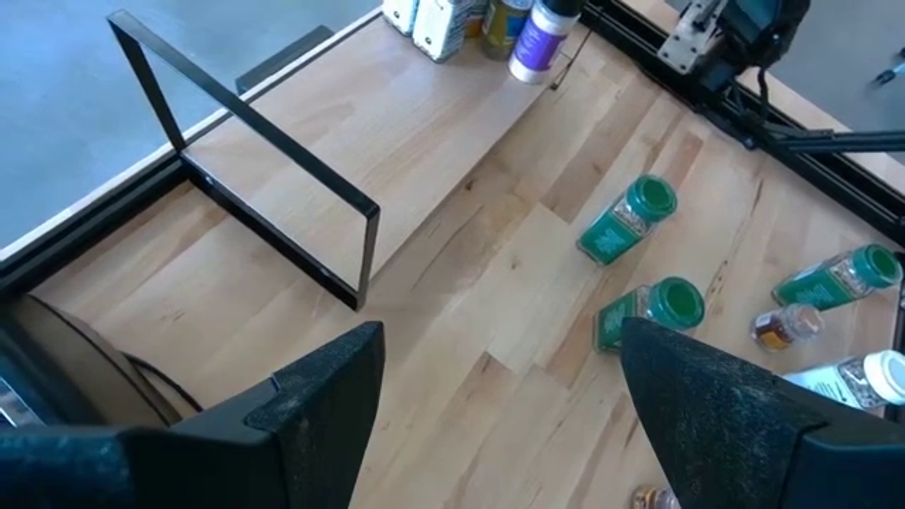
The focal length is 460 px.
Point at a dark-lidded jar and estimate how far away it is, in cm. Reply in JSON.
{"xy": [645, 204], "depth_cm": 41.1}
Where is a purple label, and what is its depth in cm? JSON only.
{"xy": [539, 44], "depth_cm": 48.2}
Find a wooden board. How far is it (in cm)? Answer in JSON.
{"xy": [506, 430], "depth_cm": 40.1}
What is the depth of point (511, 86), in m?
0.518
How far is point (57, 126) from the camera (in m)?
1.228
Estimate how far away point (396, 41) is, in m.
0.503
